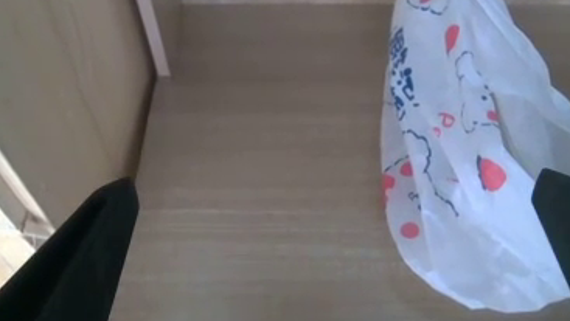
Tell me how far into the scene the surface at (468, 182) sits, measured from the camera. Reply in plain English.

Somewhere near 0.431 meters.

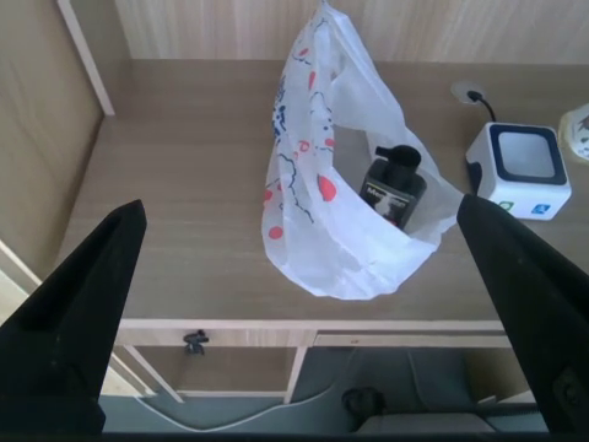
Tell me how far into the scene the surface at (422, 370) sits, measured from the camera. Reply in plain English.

Somewhere near 1.160 meters.

